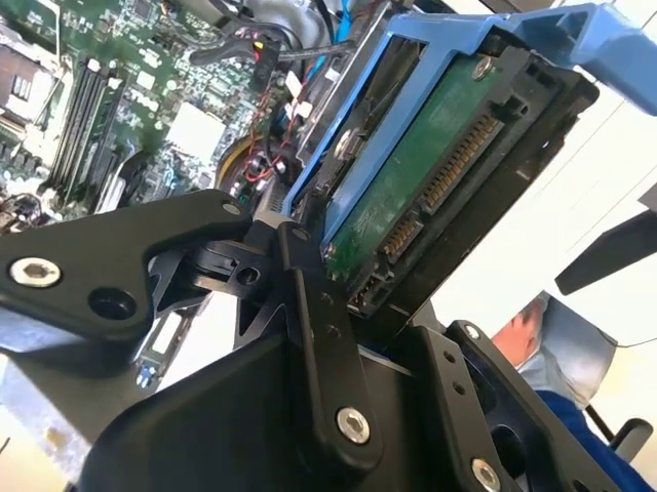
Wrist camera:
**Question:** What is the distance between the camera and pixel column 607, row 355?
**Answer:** Pixel column 607, row 355 sits about 1.044 meters away.

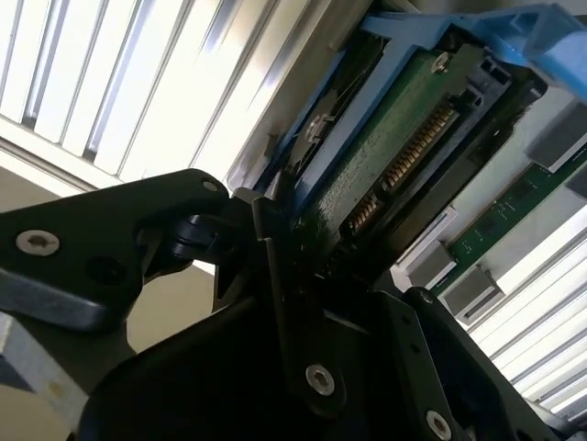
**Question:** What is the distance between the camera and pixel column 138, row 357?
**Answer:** Pixel column 138, row 357 sits about 0.064 meters away.

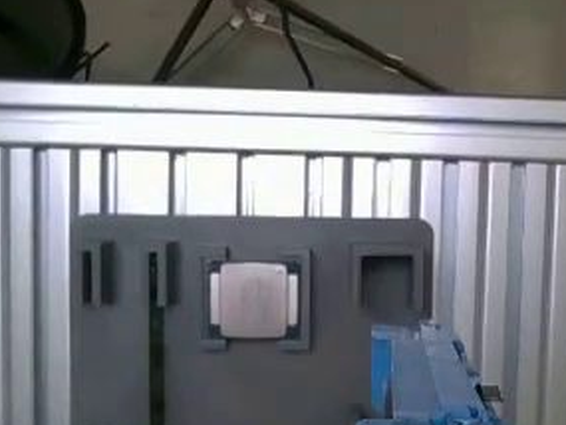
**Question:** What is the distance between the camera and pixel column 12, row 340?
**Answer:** Pixel column 12, row 340 sits about 0.470 meters away.

